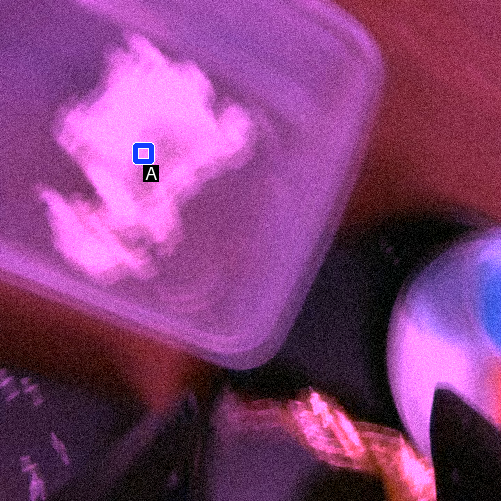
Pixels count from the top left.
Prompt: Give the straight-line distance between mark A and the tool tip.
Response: I estimate 237 mm.

